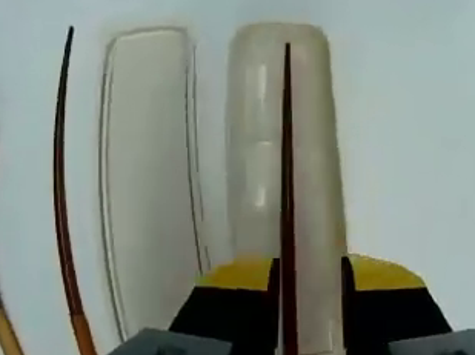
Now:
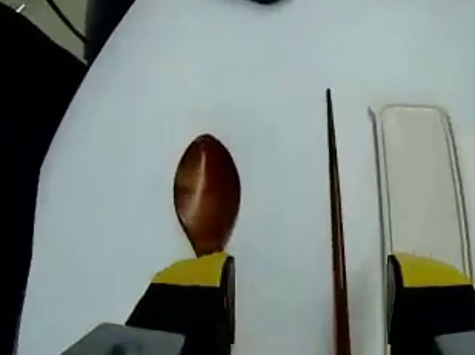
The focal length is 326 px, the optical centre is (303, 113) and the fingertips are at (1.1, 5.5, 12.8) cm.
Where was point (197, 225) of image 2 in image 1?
out of view
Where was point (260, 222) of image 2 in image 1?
[9, 175]
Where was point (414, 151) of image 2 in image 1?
[141, 83]
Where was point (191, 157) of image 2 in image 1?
out of view
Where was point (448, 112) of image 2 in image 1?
[194, 34]
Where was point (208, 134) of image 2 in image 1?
out of view
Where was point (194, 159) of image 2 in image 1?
out of view
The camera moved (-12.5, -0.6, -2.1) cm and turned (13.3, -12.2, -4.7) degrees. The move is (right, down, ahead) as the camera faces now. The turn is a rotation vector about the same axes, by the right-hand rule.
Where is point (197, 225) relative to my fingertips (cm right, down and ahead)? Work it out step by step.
In image 1: out of view, so can't triangulate
Depth: about 16.4 cm
Right of the camera: about -5.8 cm
Down from the camera: about 6.1 cm
Offset = (right, down, depth) - fingertips = (-5.8, 6.1, 16.4) - (1.1, 5.5, 12.8) = (-6.9, 0.6, 3.6) cm
Between the fingers? no
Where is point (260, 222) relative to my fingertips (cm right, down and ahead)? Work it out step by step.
In image 1: (9, 175)
Lens distortion: too large to triangulate
Depth: about 17.8 cm
Right of the camera: about -2.4 cm
Down from the camera: about 6.2 cm
Offset = (right, down, depth) - fingertips = (-2.4, 6.2, 17.8) - (1.1, 5.5, 12.8) = (-3.5, 0.7, 5.0) cm
Between the fingers? no
